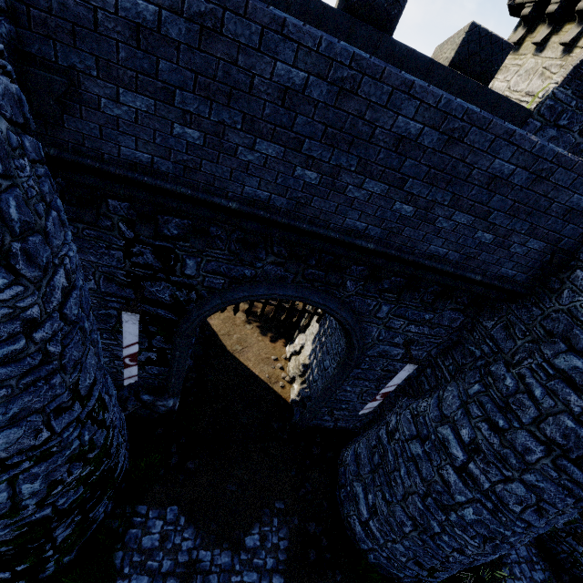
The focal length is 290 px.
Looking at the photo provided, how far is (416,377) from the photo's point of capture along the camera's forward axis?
31.8 ft

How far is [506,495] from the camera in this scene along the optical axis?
6199mm

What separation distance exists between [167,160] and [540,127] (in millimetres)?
9561

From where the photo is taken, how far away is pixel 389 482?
28.4 feet

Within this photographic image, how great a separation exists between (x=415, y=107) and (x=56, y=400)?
6821 millimetres

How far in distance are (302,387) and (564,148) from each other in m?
11.5

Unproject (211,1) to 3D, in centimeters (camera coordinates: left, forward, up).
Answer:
(93, 340, 338)

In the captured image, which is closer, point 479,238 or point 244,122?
point 244,122

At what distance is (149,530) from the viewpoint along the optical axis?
7.87 m

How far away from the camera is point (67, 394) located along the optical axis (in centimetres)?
452

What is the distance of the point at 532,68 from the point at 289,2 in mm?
7050

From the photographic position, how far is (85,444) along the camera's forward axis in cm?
521

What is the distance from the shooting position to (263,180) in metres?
4.78

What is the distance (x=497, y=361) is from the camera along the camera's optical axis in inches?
284

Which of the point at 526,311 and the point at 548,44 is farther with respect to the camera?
the point at 548,44

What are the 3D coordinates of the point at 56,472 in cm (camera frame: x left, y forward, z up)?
(393, 486, -301)

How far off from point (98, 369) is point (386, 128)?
684 centimetres

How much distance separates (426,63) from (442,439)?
359 inches

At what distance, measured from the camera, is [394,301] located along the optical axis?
7.45m

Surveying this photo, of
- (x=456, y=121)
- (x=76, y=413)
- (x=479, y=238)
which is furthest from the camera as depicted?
(x=479, y=238)

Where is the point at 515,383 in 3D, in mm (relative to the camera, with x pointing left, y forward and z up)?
(-4924, 6418, -2016)

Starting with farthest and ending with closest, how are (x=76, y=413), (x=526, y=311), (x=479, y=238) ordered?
(x=526, y=311), (x=479, y=238), (x=76, y=413)

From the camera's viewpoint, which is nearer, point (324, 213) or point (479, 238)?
point (324, 213)
